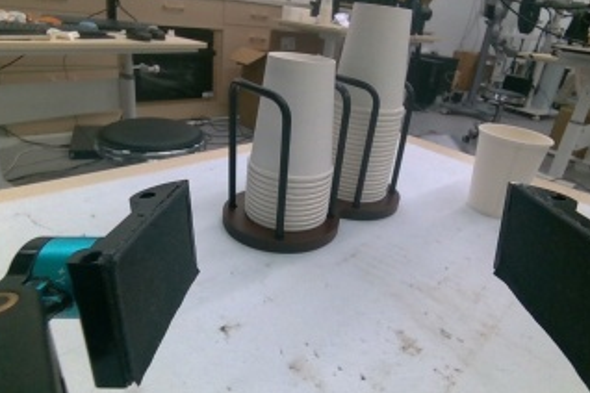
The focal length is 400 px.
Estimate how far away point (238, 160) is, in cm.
51.3
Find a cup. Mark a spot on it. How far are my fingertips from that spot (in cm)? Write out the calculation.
Where the fingertips would meet: pixel (344, 227), depth ≈ 11.4 cm
Cup: pixel (513, 147), depth ≈ 40.8 cm
Ahead = object depth − fingertip depth = 40.8 − 11.4 = 29.4 cm
Right of the fingertips ≈ 19.6 cm
Down from the fingertips ≈ -6.1 cm
Total distance = √(ahead² + right² + down²) = √(29.4² + 19.6² + (-6.1)²) = 35.9 cm
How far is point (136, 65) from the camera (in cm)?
232.7
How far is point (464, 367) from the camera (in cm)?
24.5
